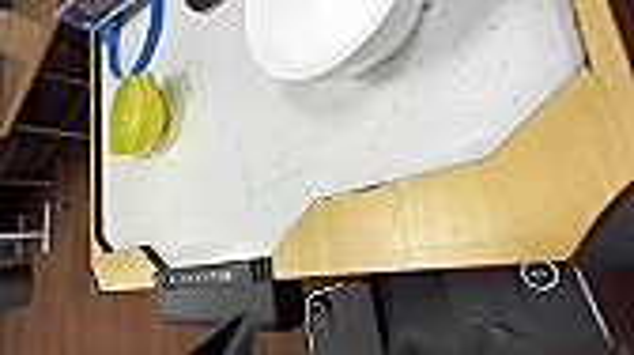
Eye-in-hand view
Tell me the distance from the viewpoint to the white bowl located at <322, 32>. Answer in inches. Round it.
~12 inches
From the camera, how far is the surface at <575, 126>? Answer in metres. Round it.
~0.18 metres
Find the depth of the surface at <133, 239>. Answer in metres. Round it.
~0.55 metres
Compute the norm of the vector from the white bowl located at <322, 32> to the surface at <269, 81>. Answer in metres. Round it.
~0.08 metres
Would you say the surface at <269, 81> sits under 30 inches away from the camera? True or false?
true
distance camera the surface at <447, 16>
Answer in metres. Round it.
~0.24 metres
